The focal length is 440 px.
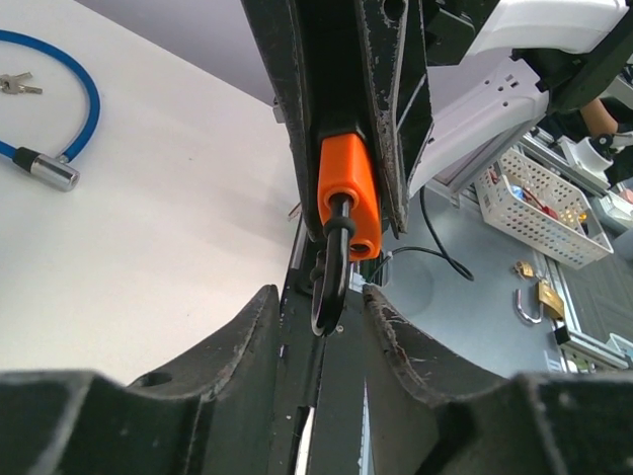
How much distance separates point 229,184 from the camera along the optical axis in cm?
60.1

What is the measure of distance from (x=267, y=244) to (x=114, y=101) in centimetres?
28.3

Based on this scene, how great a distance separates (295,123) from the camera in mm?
168

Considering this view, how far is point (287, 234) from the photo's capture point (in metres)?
0.60

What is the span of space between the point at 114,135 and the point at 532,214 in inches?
29.14

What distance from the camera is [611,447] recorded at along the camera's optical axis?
3.1 cm

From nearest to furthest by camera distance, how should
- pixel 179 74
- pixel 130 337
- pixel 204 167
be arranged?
pixel 130 337
pixel 204 167
pixel 179 74

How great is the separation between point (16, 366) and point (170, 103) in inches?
16.10

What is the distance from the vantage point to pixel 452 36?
0.28 meters

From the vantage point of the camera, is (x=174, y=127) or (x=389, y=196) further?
(x=174, y=127)

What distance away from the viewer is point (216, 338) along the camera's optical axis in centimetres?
9.5

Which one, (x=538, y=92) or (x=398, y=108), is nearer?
(x=398, y=108)

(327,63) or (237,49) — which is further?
(237,49)

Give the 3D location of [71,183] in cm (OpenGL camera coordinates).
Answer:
(-26.4, 5.8, -47.1)

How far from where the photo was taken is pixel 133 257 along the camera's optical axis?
18.44 inches

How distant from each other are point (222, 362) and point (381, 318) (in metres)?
0.04

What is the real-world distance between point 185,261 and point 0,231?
176 mm

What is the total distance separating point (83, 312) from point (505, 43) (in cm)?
44.1

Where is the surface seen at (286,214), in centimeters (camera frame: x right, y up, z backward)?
(-4.3, 3.3, -61.9)

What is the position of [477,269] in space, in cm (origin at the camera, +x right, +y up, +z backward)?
(28.6, -5.8, -76.6)

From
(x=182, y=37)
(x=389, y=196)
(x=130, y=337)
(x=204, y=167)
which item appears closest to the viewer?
(x=389, y=196)

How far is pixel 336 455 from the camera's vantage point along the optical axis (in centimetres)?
44.6

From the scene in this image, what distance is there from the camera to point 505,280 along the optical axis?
78.9 centimetres
